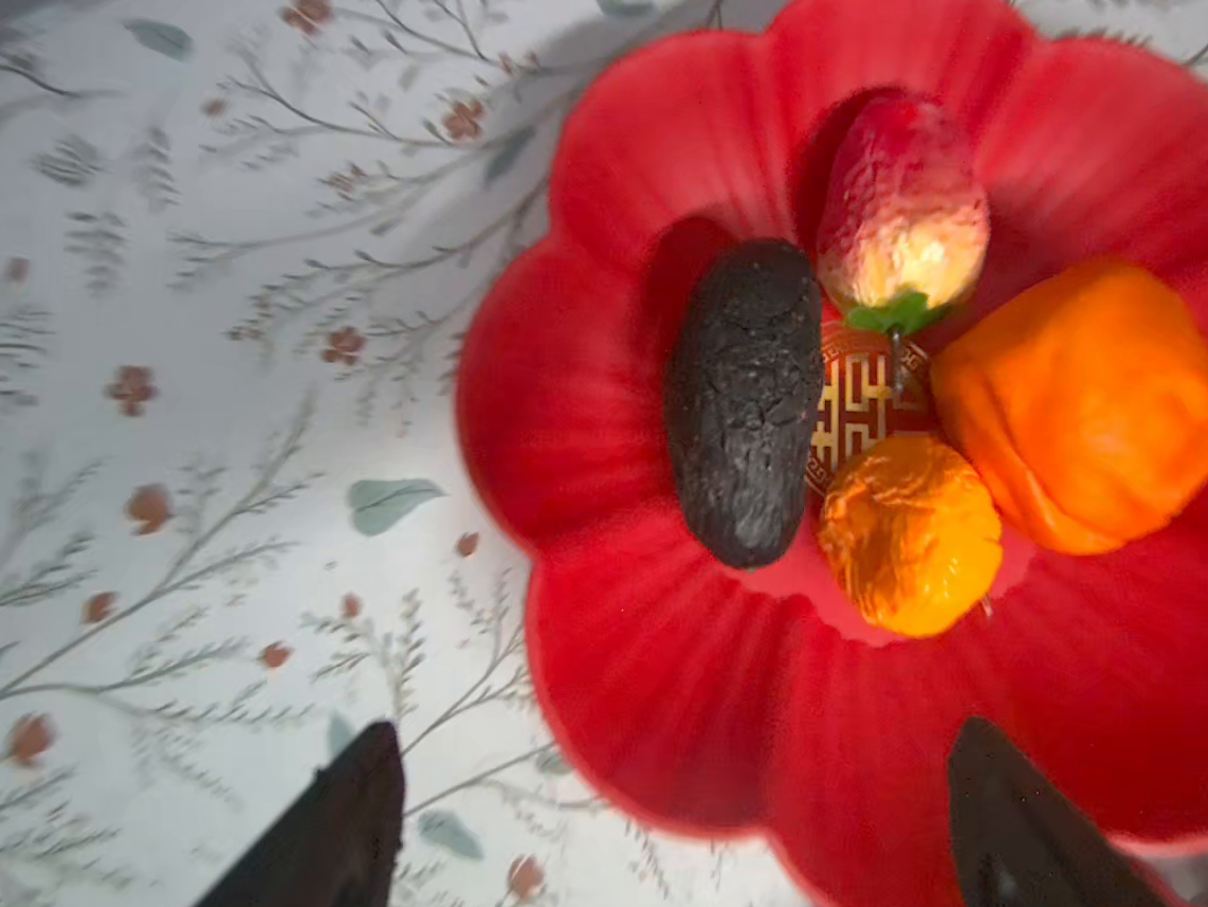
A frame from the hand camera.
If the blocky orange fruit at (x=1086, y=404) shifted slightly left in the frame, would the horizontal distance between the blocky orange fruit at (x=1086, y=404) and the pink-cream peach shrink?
Yes.

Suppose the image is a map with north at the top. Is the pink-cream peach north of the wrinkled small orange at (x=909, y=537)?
Yes.

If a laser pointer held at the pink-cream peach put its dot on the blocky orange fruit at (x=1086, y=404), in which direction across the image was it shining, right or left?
Right.

